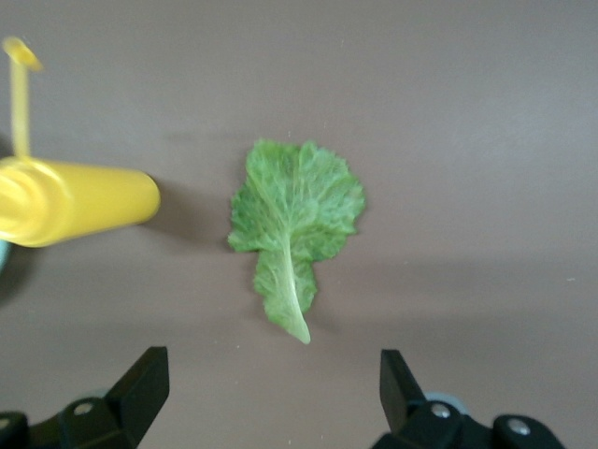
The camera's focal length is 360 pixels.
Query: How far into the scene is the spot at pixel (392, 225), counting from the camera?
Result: About 13.3 inches
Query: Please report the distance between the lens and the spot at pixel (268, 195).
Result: About 12.3 inches
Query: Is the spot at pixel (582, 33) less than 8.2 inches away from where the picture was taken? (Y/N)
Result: N
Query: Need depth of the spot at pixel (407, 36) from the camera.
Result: About 12.7 inches
